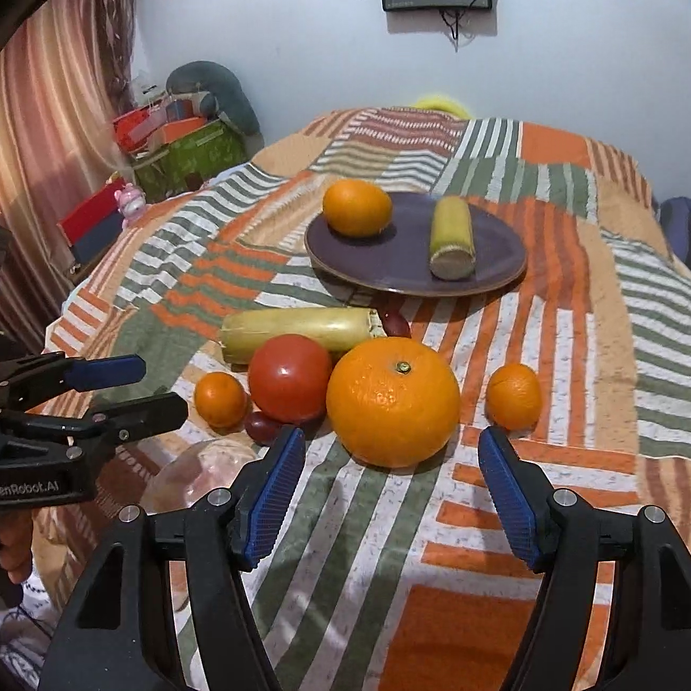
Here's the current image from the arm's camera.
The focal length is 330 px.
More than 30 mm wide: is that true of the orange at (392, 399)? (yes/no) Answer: Yes.
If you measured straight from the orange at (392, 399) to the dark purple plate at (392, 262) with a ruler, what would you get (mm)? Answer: 155
